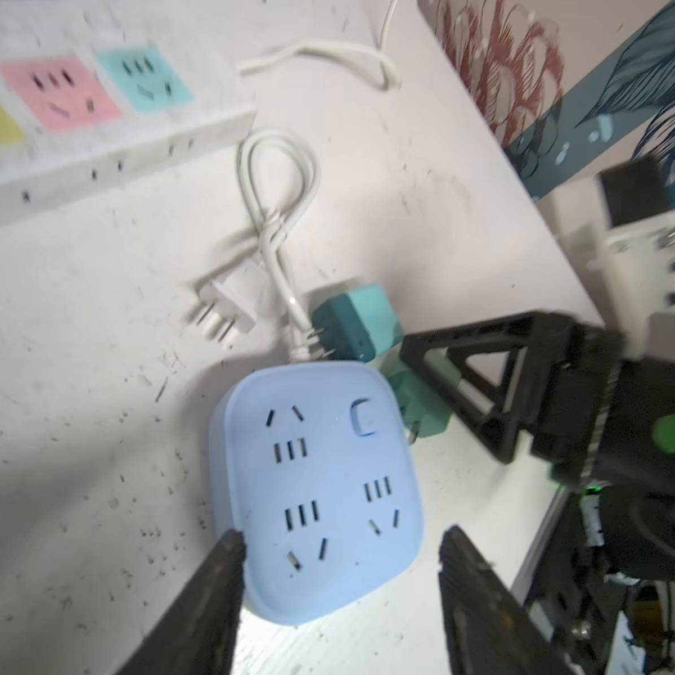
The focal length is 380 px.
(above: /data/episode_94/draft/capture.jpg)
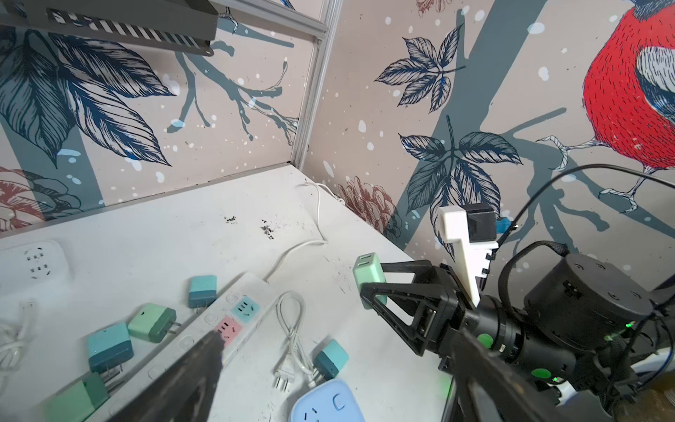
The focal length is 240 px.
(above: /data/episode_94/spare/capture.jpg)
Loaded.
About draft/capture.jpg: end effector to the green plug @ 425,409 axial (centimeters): 11.7
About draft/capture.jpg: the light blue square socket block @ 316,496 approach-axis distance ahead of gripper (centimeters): 5.5
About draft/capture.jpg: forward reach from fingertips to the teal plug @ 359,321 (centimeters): 13.6
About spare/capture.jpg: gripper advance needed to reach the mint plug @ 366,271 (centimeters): 13.4
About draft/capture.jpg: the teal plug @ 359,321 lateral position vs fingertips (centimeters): right 1.3
